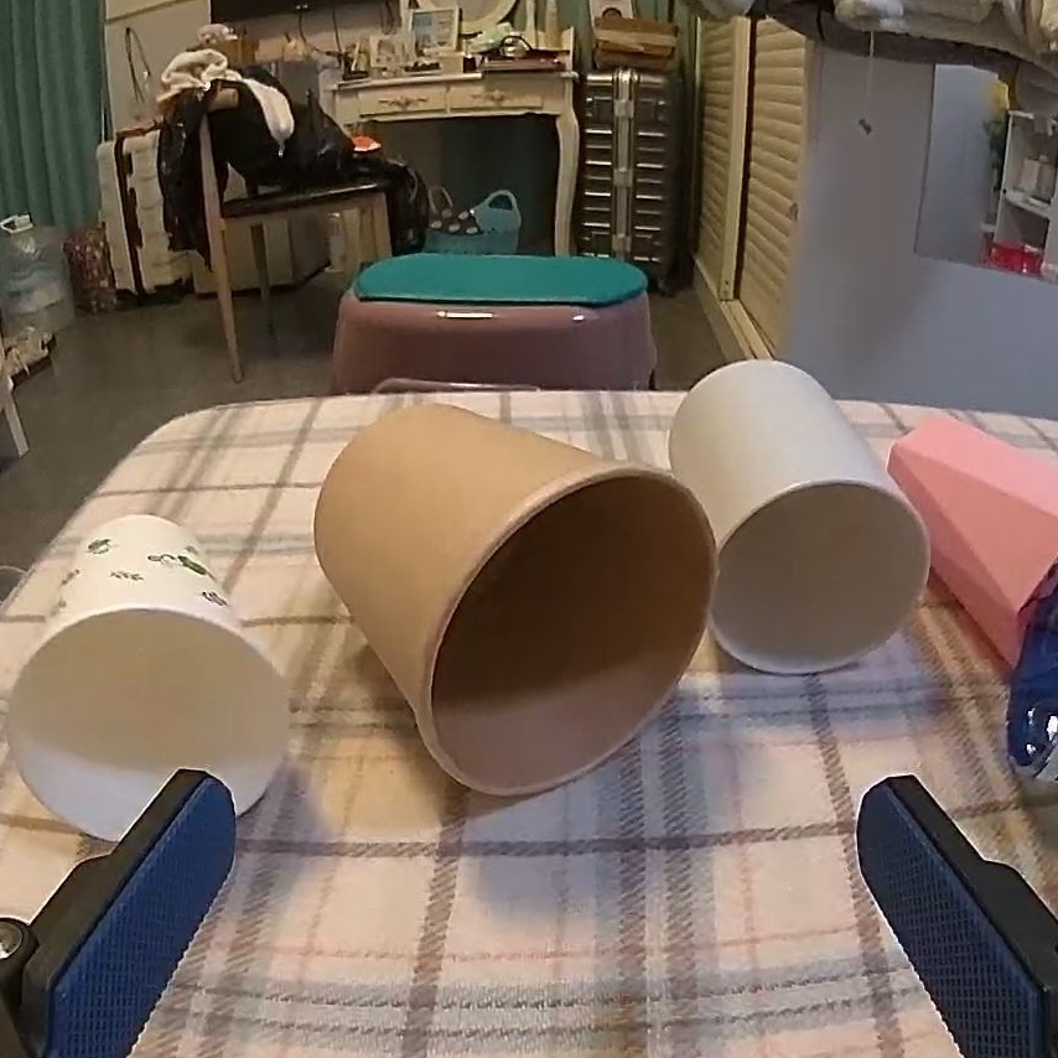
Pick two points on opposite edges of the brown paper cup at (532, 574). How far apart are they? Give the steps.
Physical size ≈ 10.9 cm
Endpoints: (432, 405), (630, 739)
Size in pixels = √((630 - 432)² + (739 - 405)²) = 388 px
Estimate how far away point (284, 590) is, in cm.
26.8
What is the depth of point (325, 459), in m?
0.35
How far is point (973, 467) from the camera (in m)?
0.24
